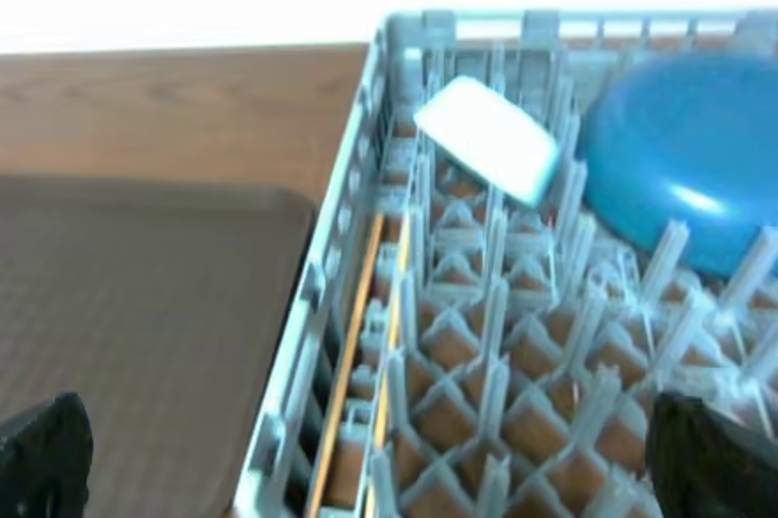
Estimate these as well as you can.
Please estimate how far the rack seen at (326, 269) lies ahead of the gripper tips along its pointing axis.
Approx. 239 millimeters.
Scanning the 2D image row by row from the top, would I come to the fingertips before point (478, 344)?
No.
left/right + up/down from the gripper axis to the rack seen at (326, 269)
Left by 21 millimeters; down by 97 millimeters.
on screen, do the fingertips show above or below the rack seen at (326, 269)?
Below.
